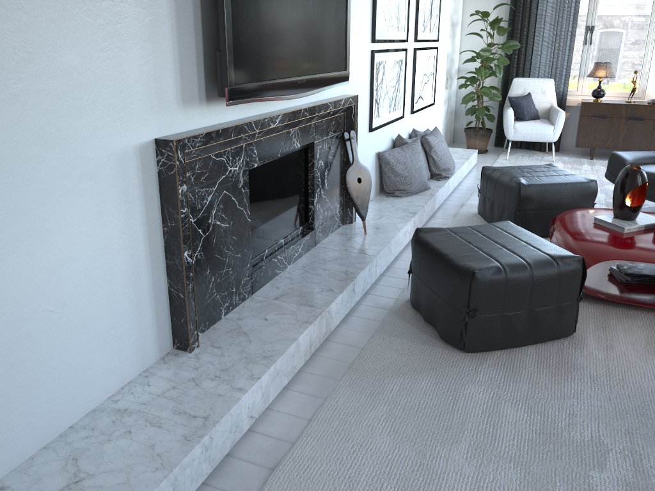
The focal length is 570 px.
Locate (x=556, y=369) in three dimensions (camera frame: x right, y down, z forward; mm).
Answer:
(893, 575, 2213)

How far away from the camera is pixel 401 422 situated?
6.23 ft

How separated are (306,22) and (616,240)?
180 centimetres

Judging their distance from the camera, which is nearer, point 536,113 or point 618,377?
point 618,377

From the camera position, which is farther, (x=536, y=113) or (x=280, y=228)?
(x=536, y=113)

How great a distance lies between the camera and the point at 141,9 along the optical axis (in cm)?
170

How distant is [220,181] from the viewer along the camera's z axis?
84.3 inches

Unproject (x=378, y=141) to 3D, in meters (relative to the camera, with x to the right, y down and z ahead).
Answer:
(0.36, -0.57, 3.99)

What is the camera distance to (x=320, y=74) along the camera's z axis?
2632mm

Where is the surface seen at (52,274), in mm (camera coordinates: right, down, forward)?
(-735, 139, 1516)

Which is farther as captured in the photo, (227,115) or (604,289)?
(604,289)

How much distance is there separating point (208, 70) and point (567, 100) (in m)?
5.39

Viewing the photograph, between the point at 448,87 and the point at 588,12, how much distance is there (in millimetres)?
1638

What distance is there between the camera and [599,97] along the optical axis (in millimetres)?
5922

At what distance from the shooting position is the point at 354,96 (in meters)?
3.20

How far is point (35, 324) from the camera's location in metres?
1.48

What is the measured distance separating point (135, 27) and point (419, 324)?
1679 millimetres

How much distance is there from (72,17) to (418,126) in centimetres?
381

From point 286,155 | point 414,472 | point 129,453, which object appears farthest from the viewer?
point 286,155

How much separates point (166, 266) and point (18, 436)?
2.21 feet

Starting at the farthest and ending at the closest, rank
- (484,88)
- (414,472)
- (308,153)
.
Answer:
(484,88) → (308,153) → (414,472)

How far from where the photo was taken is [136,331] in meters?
1.86

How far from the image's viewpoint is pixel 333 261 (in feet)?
9.42
